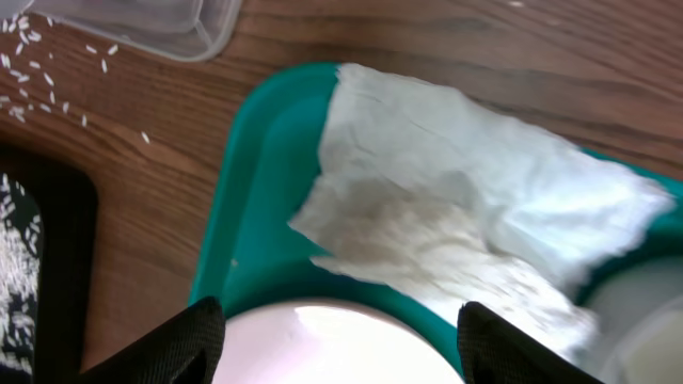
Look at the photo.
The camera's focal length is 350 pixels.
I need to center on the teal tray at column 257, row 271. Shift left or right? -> left
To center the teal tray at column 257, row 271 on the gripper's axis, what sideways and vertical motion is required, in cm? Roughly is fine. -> 5 cm left, then 6 cm down
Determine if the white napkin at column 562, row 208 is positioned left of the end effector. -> no
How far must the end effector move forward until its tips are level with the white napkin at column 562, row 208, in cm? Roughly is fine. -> about 8 cm
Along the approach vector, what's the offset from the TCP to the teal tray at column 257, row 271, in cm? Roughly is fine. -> about 10 cm
